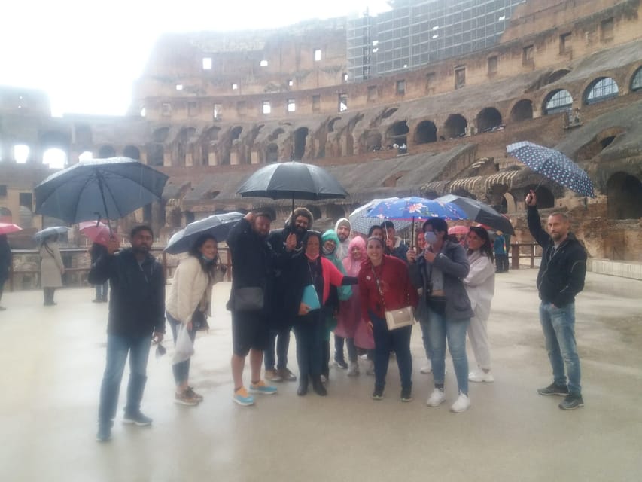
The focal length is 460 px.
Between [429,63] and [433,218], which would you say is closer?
[433,218]

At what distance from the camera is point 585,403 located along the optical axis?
162 inches

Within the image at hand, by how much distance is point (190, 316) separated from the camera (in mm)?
4039

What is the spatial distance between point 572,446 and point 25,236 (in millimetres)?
34692

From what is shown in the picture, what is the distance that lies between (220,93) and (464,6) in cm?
2713

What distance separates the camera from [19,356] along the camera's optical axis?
5.83 m

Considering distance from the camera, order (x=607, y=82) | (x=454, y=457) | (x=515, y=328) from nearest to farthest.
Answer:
1. (x=454, y=457)
2. (x=515, y=328)
3. (x=607, y=82)

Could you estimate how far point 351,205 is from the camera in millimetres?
25859

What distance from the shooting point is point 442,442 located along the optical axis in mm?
3420

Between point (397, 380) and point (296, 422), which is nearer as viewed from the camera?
point (296, 422)

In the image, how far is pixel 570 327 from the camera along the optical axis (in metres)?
3.99

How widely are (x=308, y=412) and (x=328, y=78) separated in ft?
163

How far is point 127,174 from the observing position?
4066 millimetres

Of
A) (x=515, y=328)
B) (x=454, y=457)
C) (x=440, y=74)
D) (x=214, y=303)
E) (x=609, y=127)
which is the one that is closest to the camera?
(x=454, y=457)

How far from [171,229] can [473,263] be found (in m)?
30.8

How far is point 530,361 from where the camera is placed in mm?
5430

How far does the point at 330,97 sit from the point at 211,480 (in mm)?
42780

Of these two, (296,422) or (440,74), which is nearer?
(296,422)

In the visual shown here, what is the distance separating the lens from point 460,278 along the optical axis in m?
4.11

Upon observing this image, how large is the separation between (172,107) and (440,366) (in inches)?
1838

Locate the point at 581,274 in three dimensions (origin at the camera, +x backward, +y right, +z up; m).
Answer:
(-3.89, 2.20, -0.28)

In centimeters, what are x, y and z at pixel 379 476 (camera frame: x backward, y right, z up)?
(-296, 38, -151)

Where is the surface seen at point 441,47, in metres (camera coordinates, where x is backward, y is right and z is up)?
(-42.47, 11.10, 17.86)
